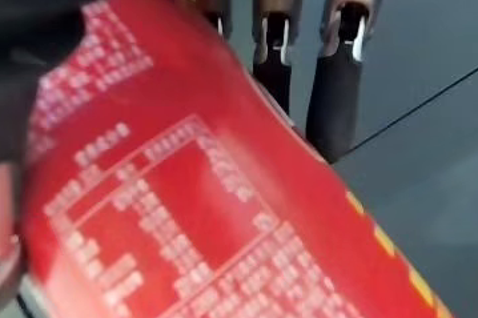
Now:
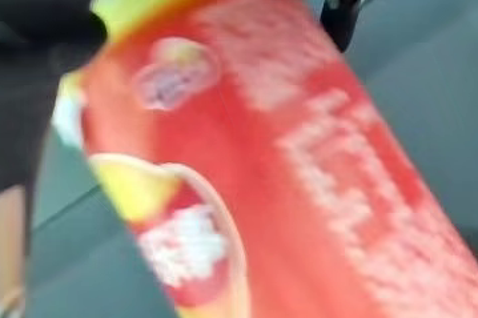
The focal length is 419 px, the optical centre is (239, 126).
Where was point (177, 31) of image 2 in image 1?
moved
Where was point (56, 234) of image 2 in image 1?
hidden
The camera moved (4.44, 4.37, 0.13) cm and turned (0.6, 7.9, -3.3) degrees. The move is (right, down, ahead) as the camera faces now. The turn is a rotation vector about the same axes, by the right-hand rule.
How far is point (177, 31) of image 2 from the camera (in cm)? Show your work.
Match in image 1: it moved, so can't triangulate
Estimated depth ≈ 8.0 cm
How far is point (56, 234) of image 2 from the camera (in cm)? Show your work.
Match in image 1: hidden, so can't triangulate
Estimated depth ≈ 32.5 cm
